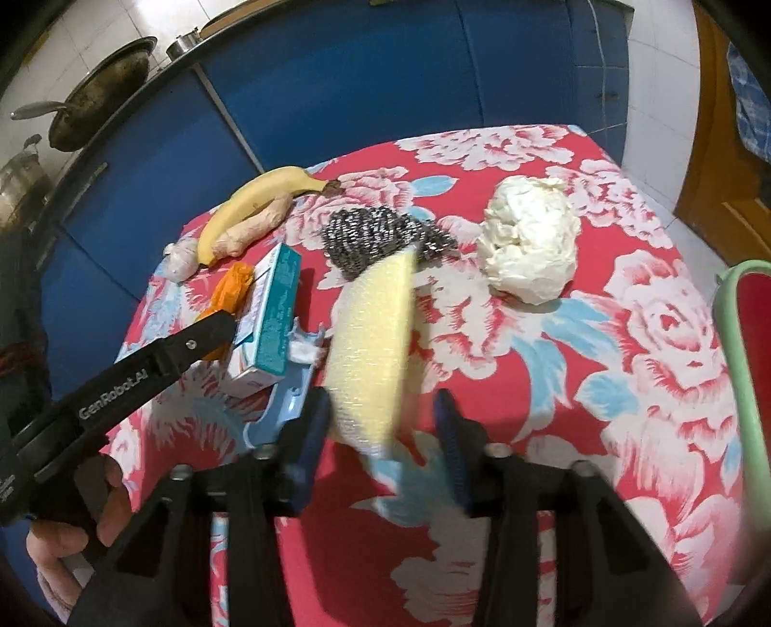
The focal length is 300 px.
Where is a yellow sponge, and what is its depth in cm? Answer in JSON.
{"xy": [370, 345], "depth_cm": 12.0}
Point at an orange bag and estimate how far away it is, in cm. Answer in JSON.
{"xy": [229, 297], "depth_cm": 15.8}
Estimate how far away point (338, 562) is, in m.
0.099
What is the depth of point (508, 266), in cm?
12.3
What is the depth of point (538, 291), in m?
0.121
